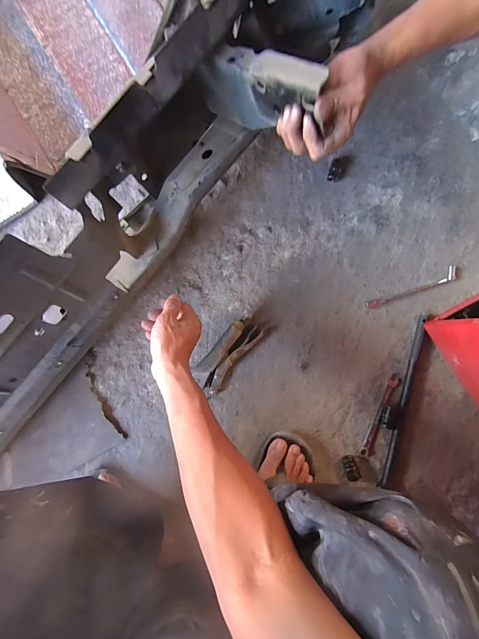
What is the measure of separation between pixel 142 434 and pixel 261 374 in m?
0.265

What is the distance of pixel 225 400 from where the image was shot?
611 millimetres

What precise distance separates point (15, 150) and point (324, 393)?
740 millimetres

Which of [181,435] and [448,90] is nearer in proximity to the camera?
[181,435]

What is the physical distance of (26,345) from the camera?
0.485m

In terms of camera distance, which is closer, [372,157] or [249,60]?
[249,60]

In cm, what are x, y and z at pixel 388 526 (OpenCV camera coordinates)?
(11.6, 16.1, 24.4)

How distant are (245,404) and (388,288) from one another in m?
0.349

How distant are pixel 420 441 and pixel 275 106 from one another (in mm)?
600

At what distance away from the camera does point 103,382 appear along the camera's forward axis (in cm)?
63.4

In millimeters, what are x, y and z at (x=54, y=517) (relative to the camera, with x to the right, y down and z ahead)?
(-229, 245, 381)

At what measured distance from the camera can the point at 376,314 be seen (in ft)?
1.977

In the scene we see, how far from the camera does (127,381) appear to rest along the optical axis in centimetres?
62.9

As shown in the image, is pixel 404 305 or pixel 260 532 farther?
pixel 404 305

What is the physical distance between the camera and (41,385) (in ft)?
1.756

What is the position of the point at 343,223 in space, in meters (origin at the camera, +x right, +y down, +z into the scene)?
(0.203, -0.186, 0.625)

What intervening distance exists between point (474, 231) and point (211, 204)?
499mm

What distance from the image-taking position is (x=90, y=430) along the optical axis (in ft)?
2.019

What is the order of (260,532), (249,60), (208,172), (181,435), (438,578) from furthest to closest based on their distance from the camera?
(208,172) → (249,60) → (181,435) → (260,532) → (438,578)

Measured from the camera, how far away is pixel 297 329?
1.999 ft

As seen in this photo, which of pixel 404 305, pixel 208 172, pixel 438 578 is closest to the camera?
pixel 438 578

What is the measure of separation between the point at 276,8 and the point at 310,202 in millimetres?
304

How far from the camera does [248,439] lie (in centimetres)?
60.1
